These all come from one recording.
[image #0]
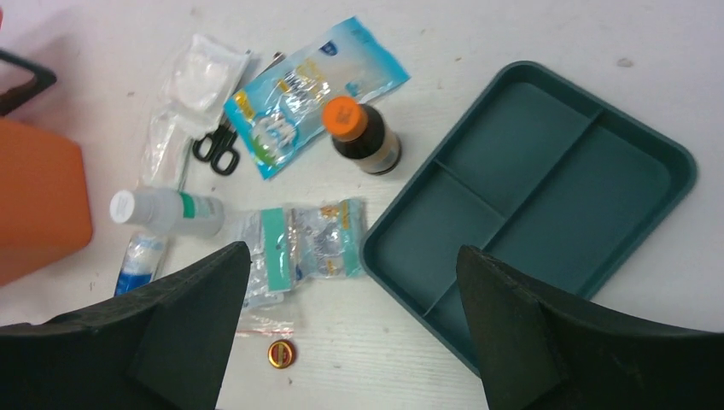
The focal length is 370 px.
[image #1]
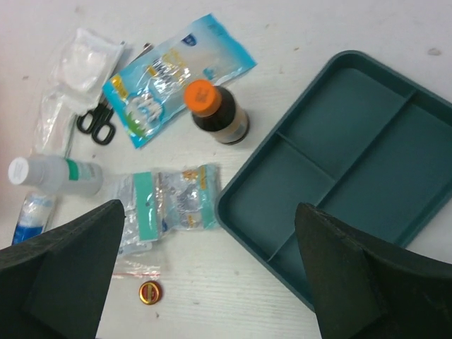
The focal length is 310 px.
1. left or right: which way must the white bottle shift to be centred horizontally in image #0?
right
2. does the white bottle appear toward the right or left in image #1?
left
